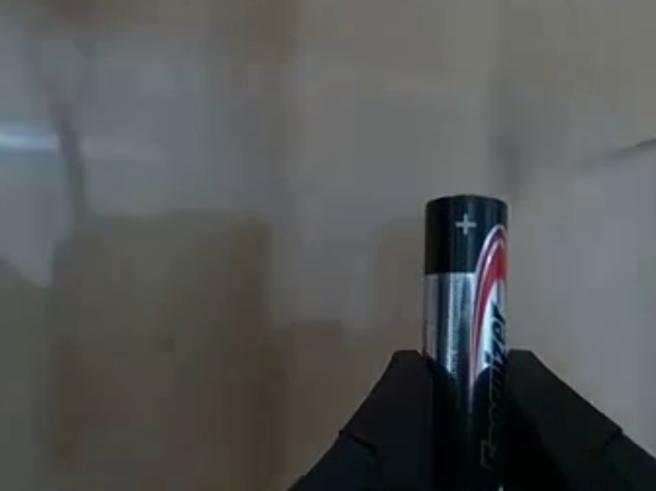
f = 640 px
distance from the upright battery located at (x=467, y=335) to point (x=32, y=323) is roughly 85 mm
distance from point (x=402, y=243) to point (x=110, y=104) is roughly 64 mm
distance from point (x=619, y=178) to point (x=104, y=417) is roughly 118 mm
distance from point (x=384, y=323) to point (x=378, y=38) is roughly 60 mm
